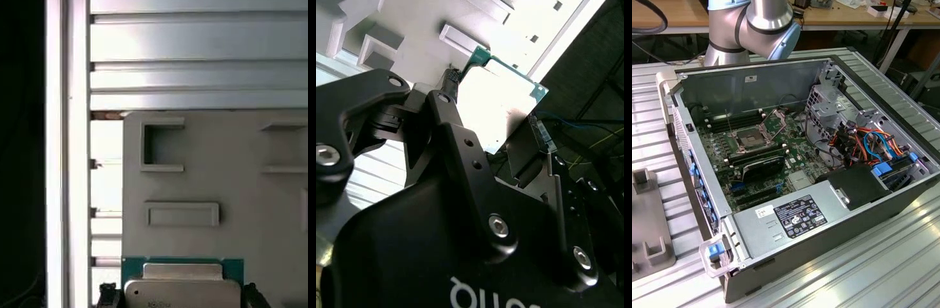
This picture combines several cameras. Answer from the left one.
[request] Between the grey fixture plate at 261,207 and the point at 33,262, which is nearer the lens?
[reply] The grey fixture plate at 261,207.
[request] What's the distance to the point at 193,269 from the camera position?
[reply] 156 mm.
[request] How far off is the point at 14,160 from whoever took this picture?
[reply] 1173 mm.
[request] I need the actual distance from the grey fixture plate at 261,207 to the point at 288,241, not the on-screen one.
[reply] 34 mm.
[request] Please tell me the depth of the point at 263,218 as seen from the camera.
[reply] 327 mm.
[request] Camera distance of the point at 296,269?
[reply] 325 mm.
